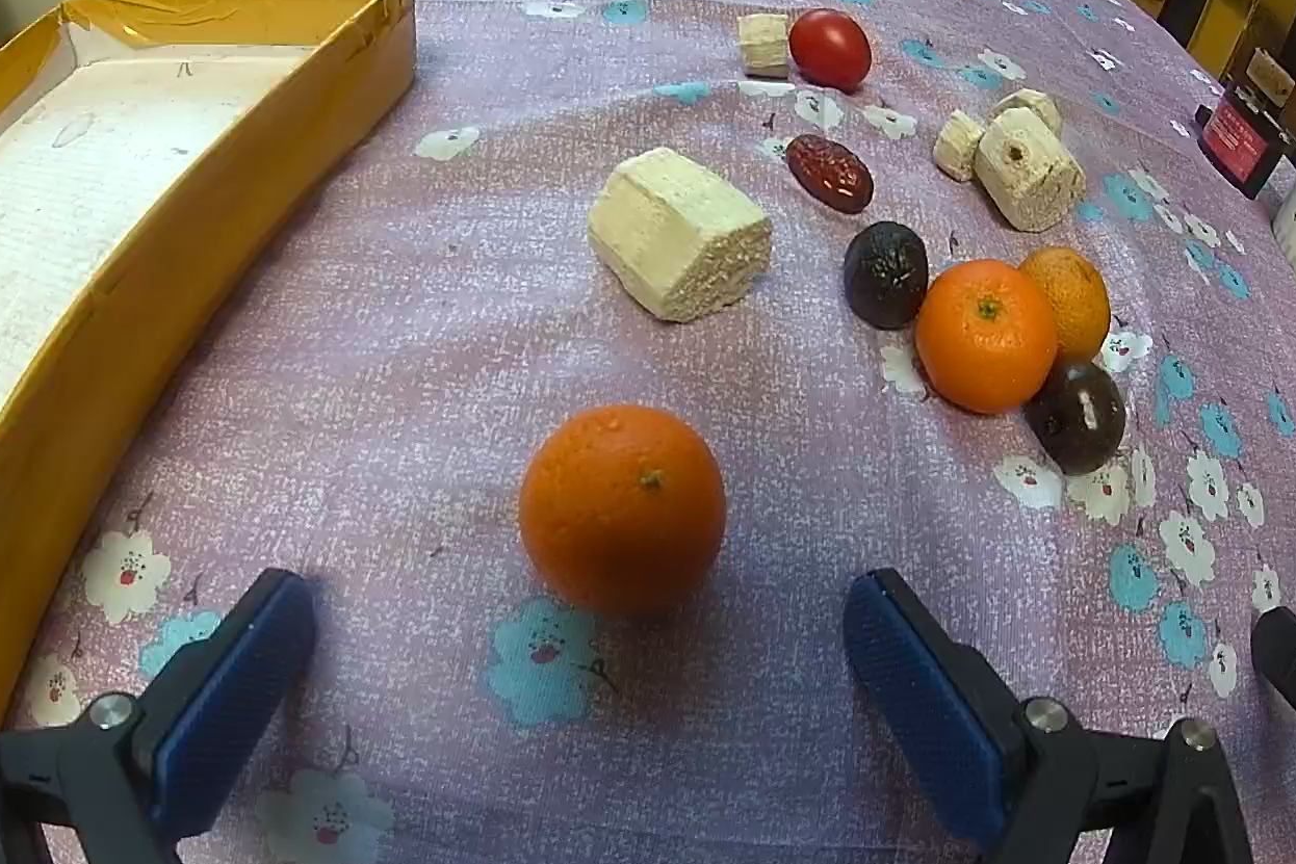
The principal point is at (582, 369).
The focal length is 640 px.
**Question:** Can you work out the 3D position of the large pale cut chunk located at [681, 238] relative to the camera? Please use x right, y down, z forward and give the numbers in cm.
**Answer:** [2.2, -3.1, 12.7]

